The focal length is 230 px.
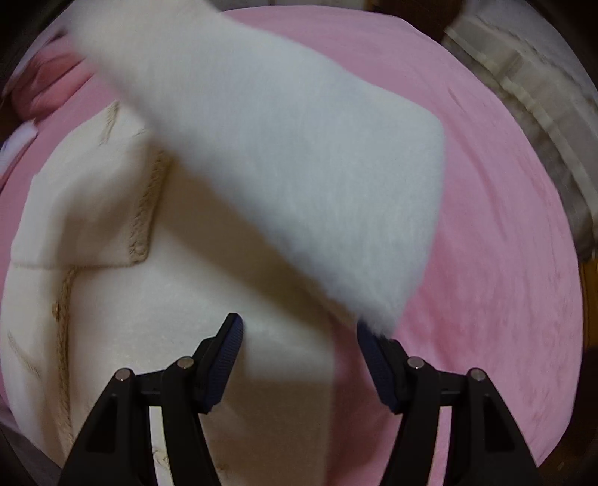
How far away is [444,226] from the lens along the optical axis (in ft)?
0.509

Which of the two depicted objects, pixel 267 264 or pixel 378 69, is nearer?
pixel 267 264

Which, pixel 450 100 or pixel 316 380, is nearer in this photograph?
pixel 316 380

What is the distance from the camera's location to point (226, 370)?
0.304 feet

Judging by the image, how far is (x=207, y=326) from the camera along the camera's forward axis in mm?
130

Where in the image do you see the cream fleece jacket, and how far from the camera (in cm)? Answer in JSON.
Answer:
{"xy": [168, 311], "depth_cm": 13.1}

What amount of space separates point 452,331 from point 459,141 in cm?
21.2

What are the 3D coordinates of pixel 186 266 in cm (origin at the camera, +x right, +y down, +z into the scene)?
(-7.6, 0.7, 14.0)

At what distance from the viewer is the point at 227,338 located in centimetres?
10.0

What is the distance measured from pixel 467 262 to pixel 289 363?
0.152 meters

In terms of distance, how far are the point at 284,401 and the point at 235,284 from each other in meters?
0.080

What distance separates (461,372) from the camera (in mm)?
120

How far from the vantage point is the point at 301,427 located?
0.113m

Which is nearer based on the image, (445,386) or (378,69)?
(445,386)

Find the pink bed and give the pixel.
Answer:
[505, 262]

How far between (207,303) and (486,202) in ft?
0.840

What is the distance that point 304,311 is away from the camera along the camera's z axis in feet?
0.448

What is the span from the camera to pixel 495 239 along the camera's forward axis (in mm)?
152

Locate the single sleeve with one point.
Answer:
(299, 180)

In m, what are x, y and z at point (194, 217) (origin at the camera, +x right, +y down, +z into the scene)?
(-0.076, -0.028, 0.151)
